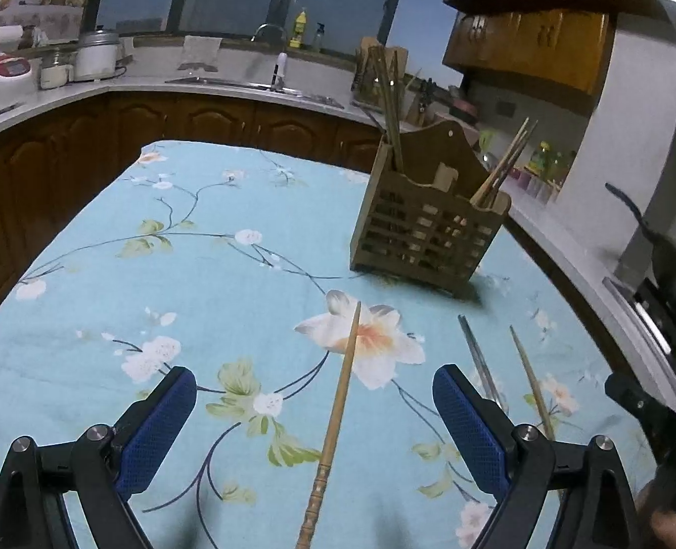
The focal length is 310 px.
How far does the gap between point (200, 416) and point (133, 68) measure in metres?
2.030

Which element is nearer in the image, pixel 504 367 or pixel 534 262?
pixel 504 367

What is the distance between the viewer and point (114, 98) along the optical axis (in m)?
0.937

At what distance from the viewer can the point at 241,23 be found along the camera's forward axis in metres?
1.349

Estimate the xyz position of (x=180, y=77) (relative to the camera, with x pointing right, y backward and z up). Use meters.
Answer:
(-0.817, -1.279, 1.075)

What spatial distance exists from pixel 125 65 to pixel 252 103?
105.9cm

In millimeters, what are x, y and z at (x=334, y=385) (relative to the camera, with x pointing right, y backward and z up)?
(-2, -215, -80)

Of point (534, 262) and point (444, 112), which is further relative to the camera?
point (444, 112)

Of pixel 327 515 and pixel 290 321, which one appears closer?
pixel 327 515

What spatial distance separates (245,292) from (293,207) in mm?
190

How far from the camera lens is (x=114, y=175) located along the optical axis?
1144 millimetres

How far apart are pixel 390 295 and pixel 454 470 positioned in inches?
7.39

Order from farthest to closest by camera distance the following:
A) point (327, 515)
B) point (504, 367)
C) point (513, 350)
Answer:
point (513, 350)
point (504, 367)
point (327, 515)

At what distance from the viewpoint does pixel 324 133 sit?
122.1 cm

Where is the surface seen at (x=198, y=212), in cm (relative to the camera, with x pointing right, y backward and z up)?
(-16.6, -34.4, 7.6)

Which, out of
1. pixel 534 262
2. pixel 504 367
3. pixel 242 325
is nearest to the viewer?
pixel 242 325

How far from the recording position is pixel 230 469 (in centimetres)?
14.4

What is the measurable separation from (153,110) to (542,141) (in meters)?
1.753

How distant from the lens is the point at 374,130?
4.068 ft

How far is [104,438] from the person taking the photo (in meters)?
0.055

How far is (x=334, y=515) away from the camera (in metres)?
0.139

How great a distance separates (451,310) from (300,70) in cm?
165.8

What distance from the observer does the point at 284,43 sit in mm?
1352
